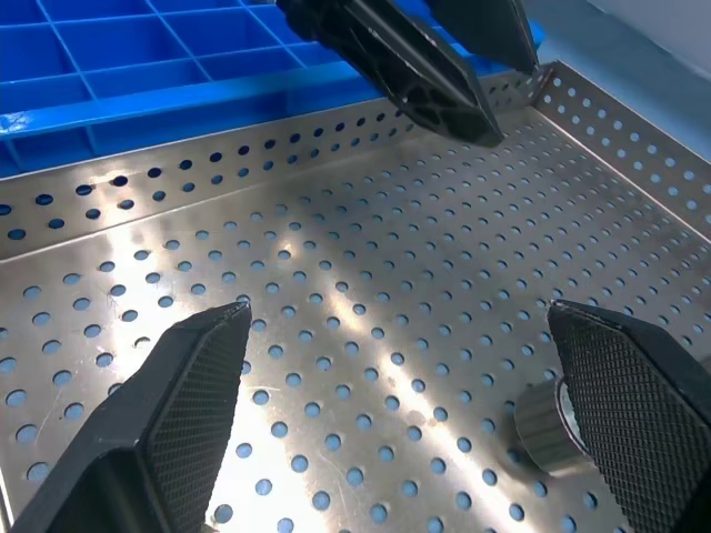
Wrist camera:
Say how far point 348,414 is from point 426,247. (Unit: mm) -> 117 mm.
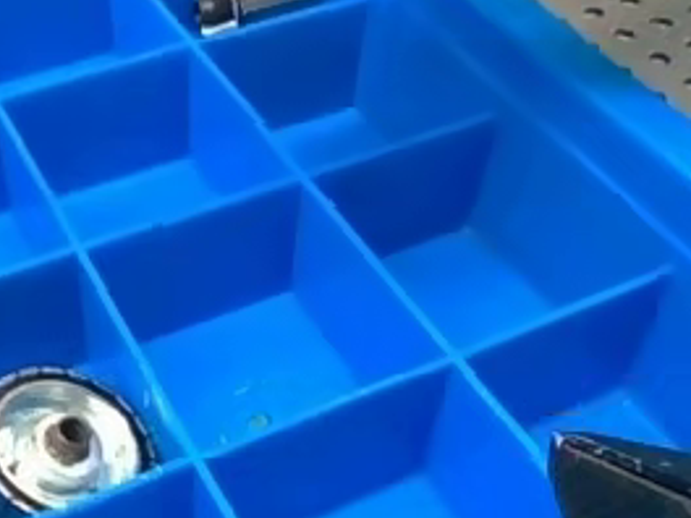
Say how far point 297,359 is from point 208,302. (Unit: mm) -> 26 mm.
